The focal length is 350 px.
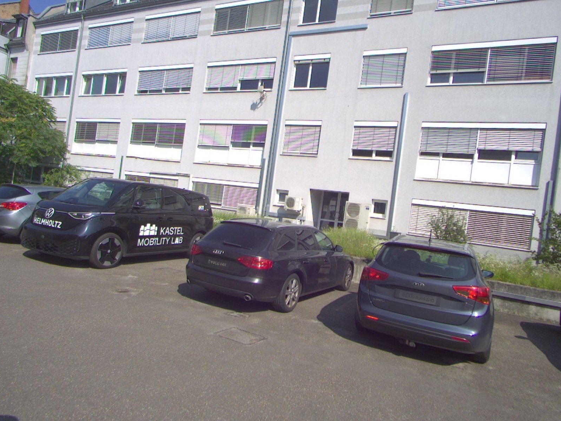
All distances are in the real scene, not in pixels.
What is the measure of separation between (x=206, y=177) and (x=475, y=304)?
16.4 metres

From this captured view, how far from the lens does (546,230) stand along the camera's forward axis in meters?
10.7

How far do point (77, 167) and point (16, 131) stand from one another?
13.5 ft

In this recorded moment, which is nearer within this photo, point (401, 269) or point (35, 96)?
point (401, 269)

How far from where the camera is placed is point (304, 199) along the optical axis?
52.9 feet

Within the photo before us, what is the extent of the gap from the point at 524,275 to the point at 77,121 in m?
26.1

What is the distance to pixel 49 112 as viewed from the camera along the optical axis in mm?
22366

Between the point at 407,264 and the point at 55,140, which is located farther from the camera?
the point at 55,140

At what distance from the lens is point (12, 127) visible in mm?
20044

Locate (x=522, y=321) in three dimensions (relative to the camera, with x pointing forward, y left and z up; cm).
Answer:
(702, -511, -225)

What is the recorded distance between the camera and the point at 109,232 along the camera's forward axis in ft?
25.0

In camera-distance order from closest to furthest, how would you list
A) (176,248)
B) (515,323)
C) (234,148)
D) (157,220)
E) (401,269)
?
(401,269) → (515,323) → (157,220) → (176,248) → (234,148)

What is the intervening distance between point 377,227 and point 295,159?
16.4 feet

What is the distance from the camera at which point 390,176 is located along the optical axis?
1447 cm

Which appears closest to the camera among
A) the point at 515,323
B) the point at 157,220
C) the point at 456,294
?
the point at 456,294

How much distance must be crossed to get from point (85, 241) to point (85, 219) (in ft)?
1.42

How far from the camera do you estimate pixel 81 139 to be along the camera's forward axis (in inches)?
936

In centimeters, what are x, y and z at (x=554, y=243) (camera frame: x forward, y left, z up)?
(1018, -839, -97)

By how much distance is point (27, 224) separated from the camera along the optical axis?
715 cm

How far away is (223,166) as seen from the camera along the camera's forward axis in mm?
18356

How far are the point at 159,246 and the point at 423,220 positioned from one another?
10194mm

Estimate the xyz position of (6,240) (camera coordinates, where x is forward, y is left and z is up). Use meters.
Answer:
(9.18, 7.00, -0.75)

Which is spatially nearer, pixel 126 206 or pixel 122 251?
pixel 122 251
